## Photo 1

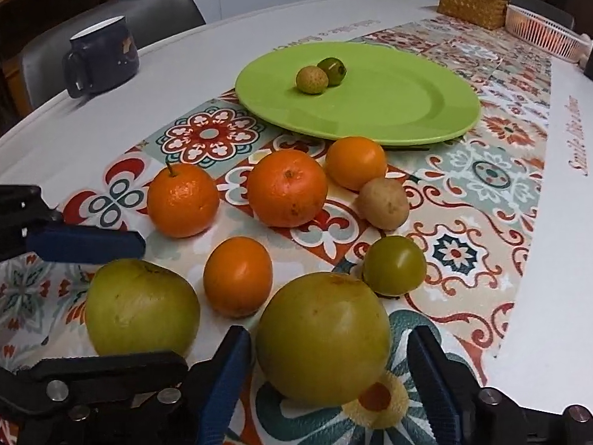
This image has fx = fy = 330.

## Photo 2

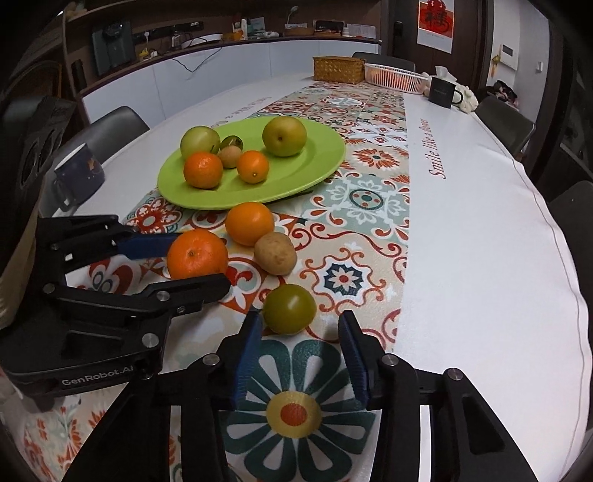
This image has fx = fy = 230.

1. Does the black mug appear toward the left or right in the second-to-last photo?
left
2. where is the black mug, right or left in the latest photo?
right
